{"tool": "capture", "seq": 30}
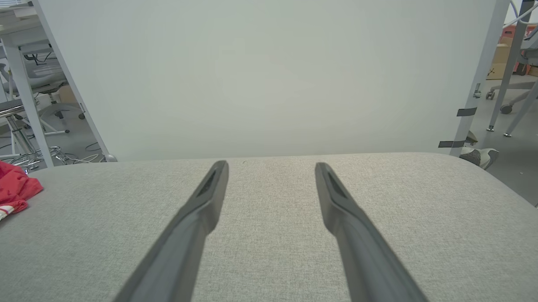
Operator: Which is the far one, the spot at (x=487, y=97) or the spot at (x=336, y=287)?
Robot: spot at (x=487, y=97)
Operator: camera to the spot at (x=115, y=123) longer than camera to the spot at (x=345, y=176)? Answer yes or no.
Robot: Yes.
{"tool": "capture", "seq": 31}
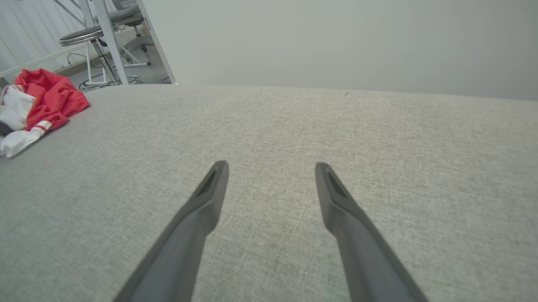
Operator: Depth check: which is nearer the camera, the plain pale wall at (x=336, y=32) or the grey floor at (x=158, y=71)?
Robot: plain pale wall
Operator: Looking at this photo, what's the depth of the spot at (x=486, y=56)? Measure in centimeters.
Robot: 35.6
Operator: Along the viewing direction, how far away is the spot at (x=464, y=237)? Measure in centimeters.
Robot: 11.3
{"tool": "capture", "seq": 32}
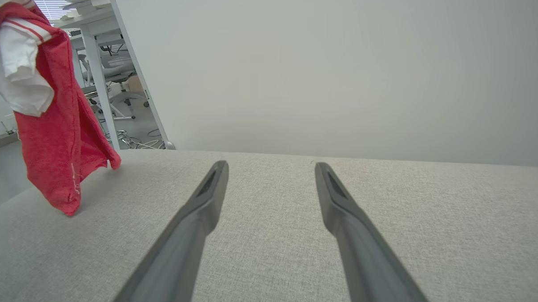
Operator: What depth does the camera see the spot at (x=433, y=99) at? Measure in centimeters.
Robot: 47.5
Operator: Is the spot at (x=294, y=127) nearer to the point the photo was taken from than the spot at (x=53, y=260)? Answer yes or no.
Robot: No.
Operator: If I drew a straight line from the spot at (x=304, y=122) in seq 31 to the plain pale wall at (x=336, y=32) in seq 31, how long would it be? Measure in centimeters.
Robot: 32.3
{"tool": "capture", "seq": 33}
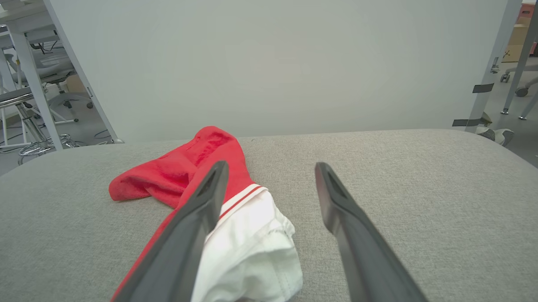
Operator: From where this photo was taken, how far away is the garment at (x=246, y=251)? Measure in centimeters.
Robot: 15.1
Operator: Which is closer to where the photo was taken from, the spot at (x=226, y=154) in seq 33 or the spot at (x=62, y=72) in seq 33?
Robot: spot at (x=226, y=154) in seq 33
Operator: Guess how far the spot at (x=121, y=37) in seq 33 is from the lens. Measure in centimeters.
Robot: 61.8
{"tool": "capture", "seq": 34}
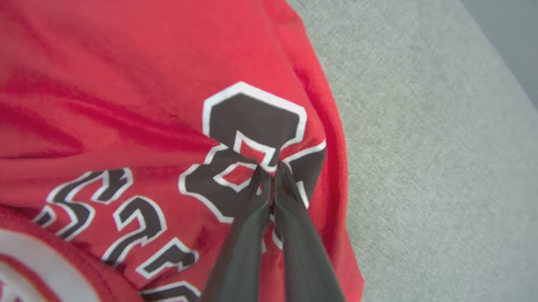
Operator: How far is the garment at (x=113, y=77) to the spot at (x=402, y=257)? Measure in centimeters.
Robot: 18.9
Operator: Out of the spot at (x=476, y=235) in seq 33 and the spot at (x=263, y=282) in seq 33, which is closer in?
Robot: spot at (x=263, y=282) in seq 33
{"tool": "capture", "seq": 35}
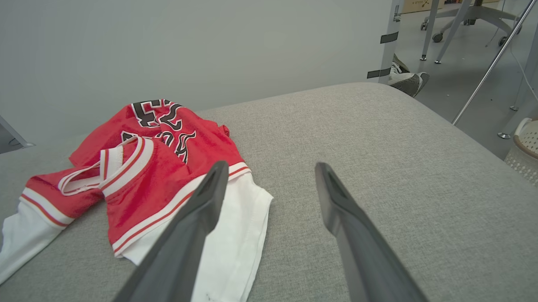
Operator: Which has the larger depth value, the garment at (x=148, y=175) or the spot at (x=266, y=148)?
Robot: spot at (x=266, y=148)
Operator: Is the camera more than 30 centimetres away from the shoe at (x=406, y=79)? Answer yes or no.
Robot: Yes.
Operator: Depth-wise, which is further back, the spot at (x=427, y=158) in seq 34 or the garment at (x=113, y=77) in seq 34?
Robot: spot at (x=427, y=158) in seq 34
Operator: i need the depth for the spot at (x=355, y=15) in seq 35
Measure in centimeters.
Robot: 52.8
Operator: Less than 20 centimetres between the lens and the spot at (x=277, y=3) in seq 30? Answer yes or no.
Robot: No.
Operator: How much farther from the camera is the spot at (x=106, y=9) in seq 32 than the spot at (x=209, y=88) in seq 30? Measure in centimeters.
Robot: 12.3
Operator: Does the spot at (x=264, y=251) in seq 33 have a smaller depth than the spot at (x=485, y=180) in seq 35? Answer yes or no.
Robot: Yes.
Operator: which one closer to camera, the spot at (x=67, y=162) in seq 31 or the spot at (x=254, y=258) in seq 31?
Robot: spot at (x=254, y=258) in seq 31
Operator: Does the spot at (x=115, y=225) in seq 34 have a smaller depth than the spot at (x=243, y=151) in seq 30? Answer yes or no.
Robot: Yes.
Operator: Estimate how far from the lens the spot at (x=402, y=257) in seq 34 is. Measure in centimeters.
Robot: 14.6
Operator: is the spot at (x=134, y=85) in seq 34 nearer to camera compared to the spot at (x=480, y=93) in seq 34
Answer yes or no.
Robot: Yes.
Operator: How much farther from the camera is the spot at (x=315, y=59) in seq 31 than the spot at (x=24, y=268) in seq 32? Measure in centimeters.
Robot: 24.3
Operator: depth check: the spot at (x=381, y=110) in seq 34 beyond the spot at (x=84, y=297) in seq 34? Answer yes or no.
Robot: Yes.
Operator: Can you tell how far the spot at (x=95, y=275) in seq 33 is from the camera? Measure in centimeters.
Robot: 22.0
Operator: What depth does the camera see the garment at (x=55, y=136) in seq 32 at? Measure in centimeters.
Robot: 29.0
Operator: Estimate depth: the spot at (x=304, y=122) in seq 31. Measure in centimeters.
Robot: 22.1
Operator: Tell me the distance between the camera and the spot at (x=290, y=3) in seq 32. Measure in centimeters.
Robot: 47.9
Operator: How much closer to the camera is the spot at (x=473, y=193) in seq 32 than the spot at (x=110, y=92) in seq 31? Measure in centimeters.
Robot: 13.8
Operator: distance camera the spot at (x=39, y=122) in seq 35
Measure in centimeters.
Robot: 65.4
